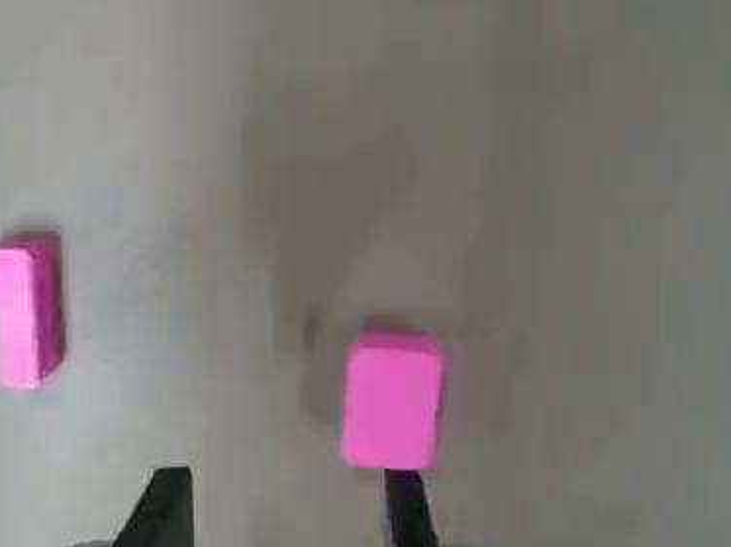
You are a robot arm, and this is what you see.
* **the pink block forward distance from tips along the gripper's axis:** 1.5 inches
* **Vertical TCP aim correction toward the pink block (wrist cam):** Up
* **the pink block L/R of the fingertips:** Right
